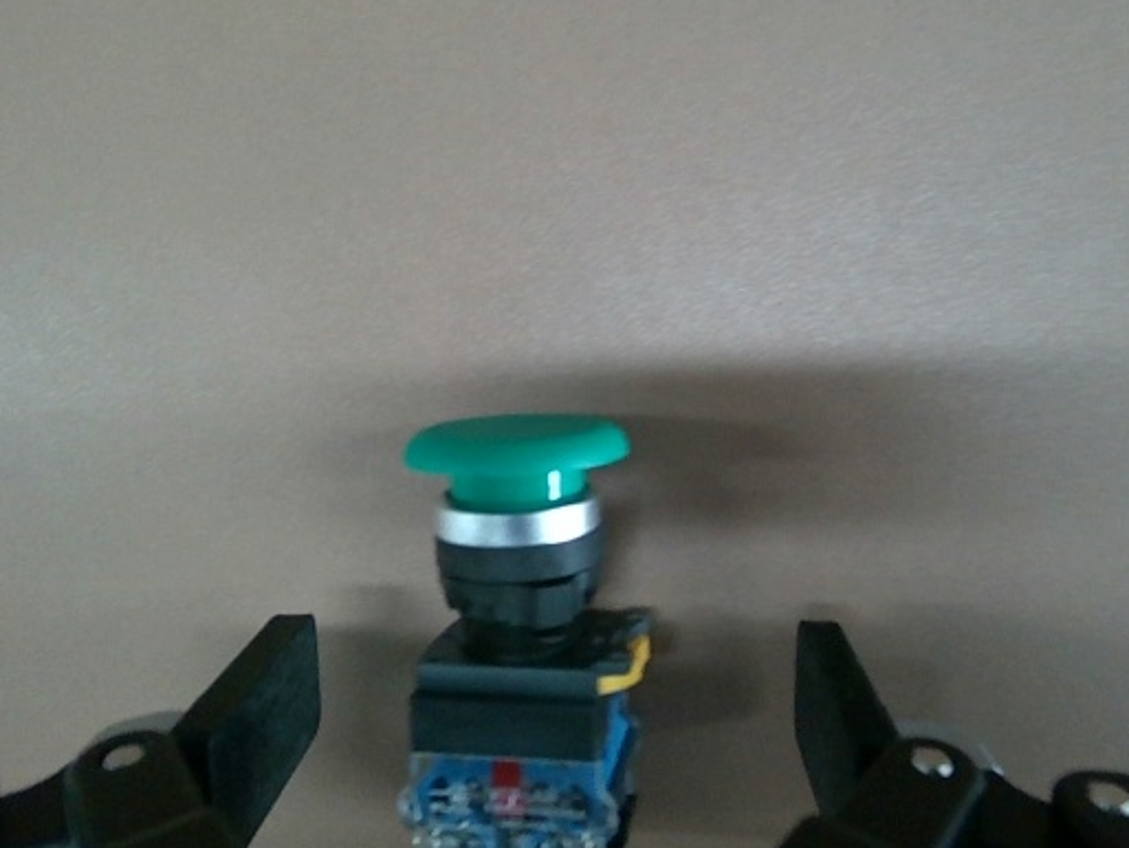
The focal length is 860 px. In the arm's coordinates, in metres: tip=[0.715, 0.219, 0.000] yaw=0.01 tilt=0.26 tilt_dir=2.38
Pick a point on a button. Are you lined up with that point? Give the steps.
Button: pixel (522, 562)
Spot straight below the gripper: (565, 646)
Error right in the image ≈ -0.001 m
Error up in the image ≈ 0.021 m
Image right, in the arm's axes = (cos(yaw), sin(yaw)) = (cos(0.01), sin(0.01)) = (1.000, 0.010)
Image up, in the arm's axes = (-sin(yaw), cos(yaw)) = (-0.010, 1.000)
Move = error right × image right + error up × image up = -0.001 × (1.000, 0.010) + 0.021 × (-0.010, 1.000) = (-0.001, 0.021) m
Goal = tip + move = (0.715, 0.219) + (-0.001, 0.021) = (0.714, 0.240) m
Distance to move = √((-0.001)² + 0.021²) = 0.021 m
Lined up (within 0.02 m)? 0.021 ≥ 0.02, so no
